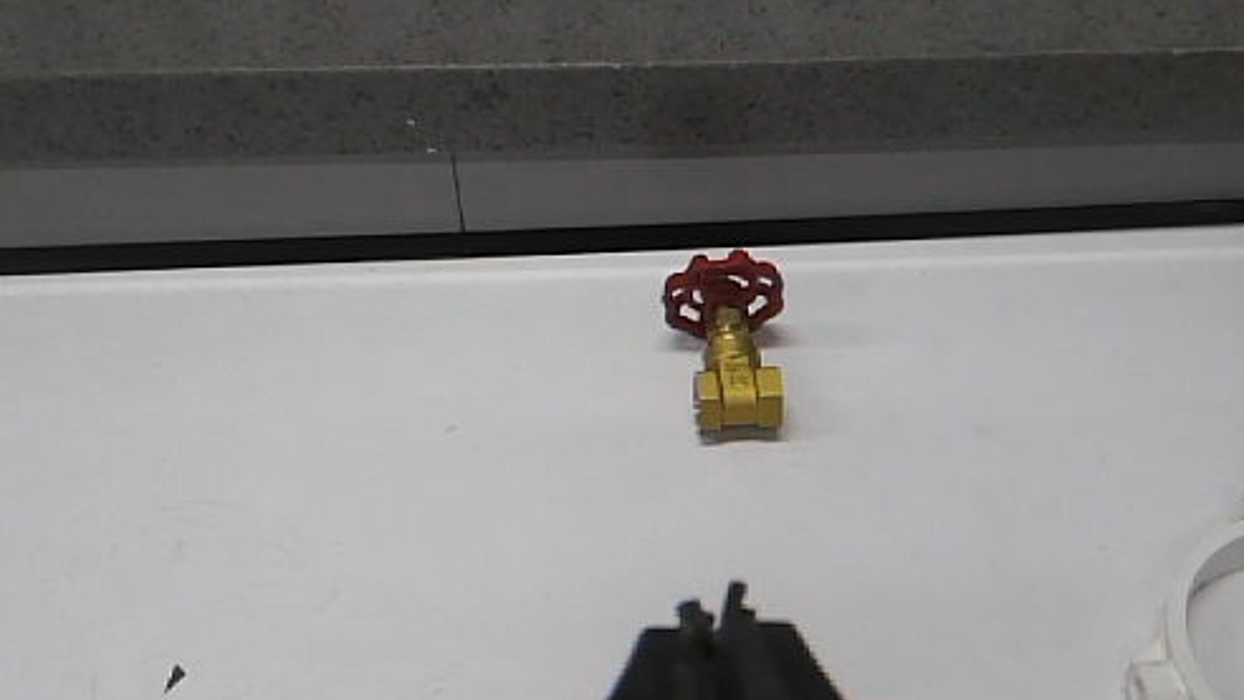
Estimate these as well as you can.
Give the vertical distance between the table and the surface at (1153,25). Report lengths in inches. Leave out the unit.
3.8

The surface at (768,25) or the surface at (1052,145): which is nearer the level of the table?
surface at (1052,145)

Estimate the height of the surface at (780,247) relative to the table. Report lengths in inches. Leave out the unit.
0.0

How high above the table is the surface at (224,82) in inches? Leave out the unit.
3.7

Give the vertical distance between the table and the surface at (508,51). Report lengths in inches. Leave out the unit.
3.8

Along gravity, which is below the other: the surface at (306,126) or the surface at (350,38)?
surface at (306,126)

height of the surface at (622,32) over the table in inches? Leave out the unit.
3.8

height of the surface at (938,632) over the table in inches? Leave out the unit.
0.0

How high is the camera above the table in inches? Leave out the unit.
13.3

